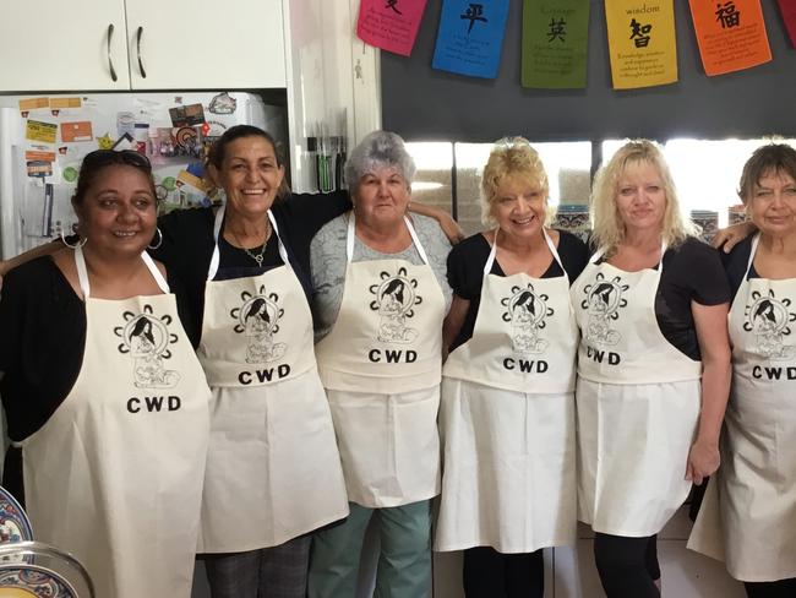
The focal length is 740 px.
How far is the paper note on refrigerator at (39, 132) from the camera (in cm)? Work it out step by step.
Edges: (25, 129), (57, 134)
Actual span: about 7.8 cm
Span in pixels = sqrt((57 - 25)^2 + (134 - 129)^2) = 32 px
Distance from the camera = focal length * actual span / span in pixels = 740 * 7.8 / 32 = 180.4 cm
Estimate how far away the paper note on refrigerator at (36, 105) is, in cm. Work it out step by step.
Edges: (19, 106), (49, 102)
Actual span: about 7.4 cm
Span in pixels = sqrt((49 - 19)^2 + (106 - 102)^2) = 30 px
Distance from the camera = focal length * actual span / span in pixels = 740 * 7.4 / 30 = 182.5 cm
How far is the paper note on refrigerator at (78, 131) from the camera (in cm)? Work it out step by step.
Edges: (60, 132), (92, 130)
Actual span: about 7.9 cm
Span in pixels = sqrt((92 - 60)^2 + (132 - 130)^2) = 32 px
Distance from the camera = focal length * actual span / span in pixels = 740 * 7.9 / 32 = 182.7 cm
